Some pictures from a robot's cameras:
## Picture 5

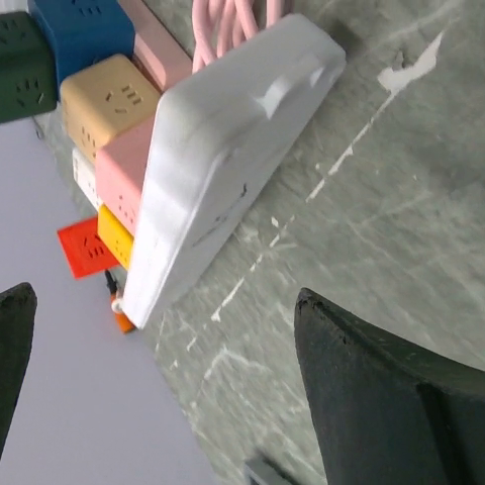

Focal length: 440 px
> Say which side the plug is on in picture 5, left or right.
Left
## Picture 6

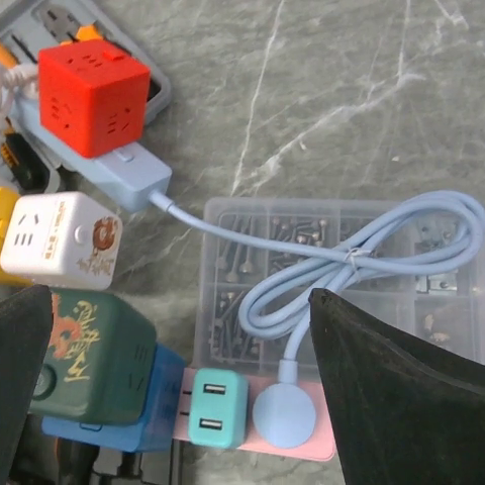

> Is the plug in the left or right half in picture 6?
Left
